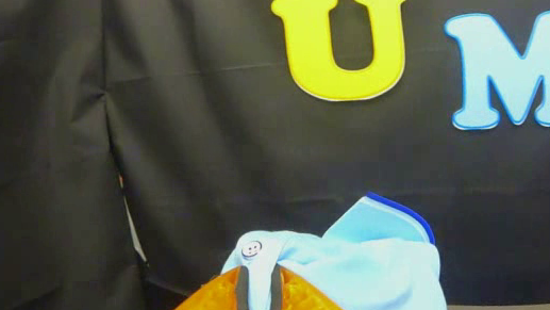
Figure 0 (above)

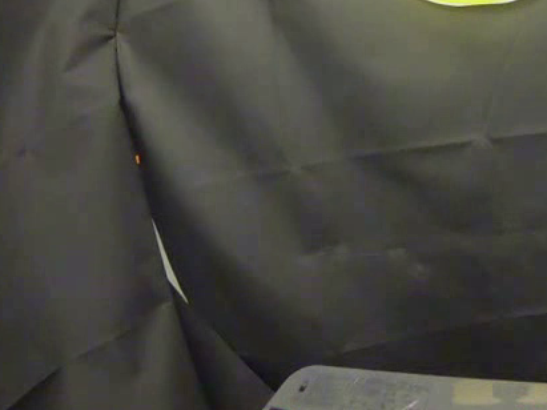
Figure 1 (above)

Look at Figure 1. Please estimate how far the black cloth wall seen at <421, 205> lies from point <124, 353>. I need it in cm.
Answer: Roughly 58.9 cm.
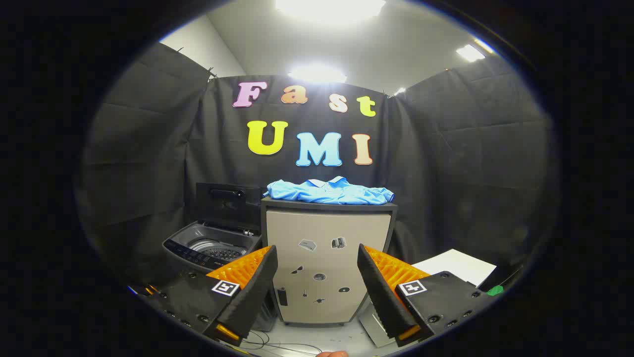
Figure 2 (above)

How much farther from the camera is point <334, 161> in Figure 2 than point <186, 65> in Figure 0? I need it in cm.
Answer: 40.2 cm.
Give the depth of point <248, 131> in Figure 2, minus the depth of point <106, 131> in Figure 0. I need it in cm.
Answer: 26.7 cm.
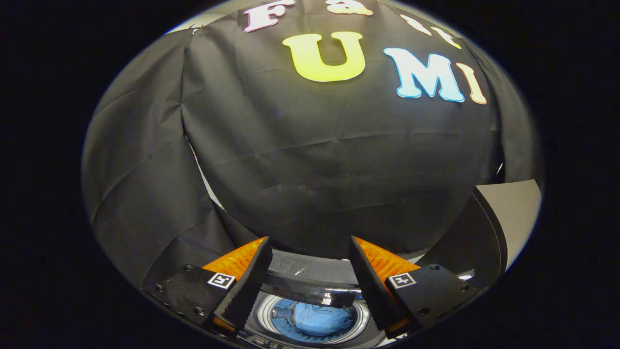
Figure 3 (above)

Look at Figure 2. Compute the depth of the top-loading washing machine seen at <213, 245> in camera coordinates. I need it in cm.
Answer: Roughly 60.4 cm.
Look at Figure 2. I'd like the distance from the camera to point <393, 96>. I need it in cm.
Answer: Roughly 123.8 cm.
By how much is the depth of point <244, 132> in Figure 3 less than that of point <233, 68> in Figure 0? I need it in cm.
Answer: 26.5 cm.
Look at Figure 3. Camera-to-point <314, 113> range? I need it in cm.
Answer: Roughly 56.2 cm.
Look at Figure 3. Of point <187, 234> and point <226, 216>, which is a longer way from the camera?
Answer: Point <226, 216>.
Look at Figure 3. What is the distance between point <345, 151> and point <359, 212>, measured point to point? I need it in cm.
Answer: Roughly 35.2 cm.
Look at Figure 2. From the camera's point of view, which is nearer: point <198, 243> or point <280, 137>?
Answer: Point <198, 243>.
